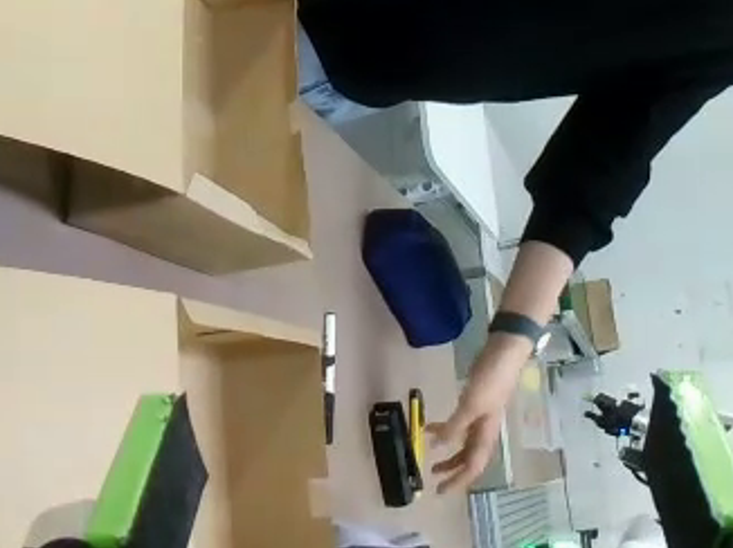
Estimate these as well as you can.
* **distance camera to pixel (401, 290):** 40.2 inches
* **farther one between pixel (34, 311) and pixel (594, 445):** pixel (594, 445)
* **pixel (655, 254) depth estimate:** 146.5 inches
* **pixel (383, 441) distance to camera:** 35.5 inches
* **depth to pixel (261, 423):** 23.5 inches
